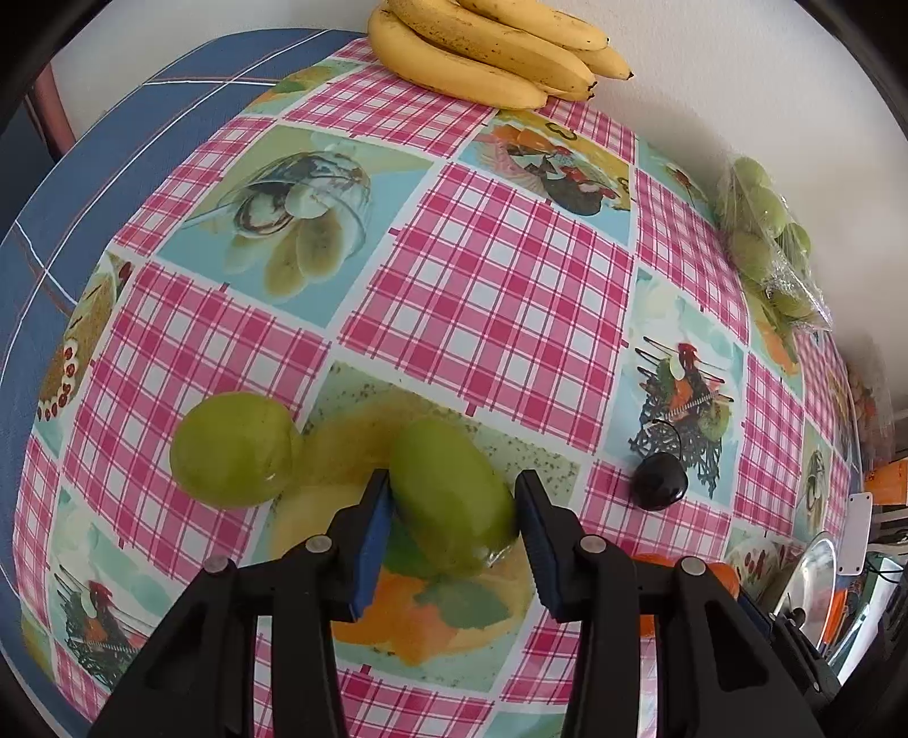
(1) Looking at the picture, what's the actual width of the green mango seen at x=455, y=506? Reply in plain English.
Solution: 33 mm
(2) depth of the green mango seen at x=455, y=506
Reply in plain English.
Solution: It's 98 mm away.
